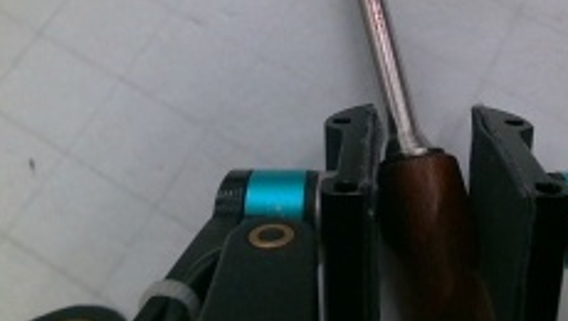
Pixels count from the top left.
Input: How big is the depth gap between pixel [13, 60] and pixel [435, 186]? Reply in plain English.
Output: Around 0.045 m deeper.
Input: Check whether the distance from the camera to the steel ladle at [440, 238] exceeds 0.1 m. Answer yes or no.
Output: no
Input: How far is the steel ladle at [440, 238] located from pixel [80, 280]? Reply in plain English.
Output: Looks like 0.073 m.
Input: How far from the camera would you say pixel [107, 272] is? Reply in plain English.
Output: Its depth is about 0.115 m.
